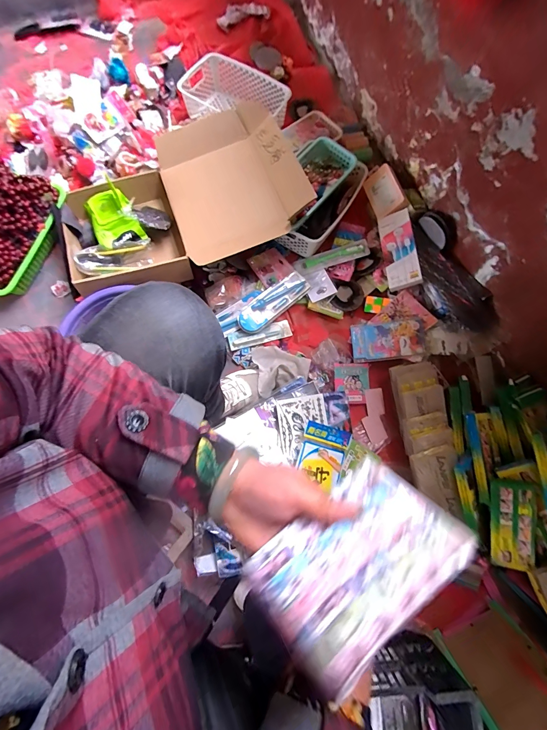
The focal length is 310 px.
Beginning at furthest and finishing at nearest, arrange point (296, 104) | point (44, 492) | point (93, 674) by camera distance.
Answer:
point (296, 104) → point (44, 492) → point (93, 674)

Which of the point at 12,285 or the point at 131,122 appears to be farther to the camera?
the point at 131,122

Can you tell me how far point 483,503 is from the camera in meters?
0.657

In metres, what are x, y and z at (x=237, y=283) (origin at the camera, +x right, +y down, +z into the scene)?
(-0.097, -0.216, 0.841)

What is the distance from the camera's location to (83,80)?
36.17 inches

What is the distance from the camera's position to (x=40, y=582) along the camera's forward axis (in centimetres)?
17.4

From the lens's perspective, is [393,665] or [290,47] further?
[290,47]

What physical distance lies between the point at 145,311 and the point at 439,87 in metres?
0.818

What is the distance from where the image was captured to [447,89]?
669 mm

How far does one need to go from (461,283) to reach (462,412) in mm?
314

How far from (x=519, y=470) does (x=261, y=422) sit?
527 mm

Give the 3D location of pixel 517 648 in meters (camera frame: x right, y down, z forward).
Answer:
(0.454, 0.528, 0.587)

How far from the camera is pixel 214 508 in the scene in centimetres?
27.6

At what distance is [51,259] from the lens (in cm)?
87.0

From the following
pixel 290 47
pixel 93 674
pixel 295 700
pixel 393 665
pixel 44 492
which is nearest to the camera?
pixel 93 674

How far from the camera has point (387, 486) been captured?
0.261 metres

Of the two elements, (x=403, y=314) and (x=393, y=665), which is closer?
(x=393, y=665)

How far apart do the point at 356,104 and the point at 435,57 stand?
370 mm

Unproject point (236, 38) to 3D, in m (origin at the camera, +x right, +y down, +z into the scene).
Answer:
(-0.130, -1.142, 1.102)

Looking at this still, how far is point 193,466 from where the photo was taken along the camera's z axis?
0.272 m

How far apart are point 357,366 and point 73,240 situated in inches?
31.45

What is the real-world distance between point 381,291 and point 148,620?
804 millimetres

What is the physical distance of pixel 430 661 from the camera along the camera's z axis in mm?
569
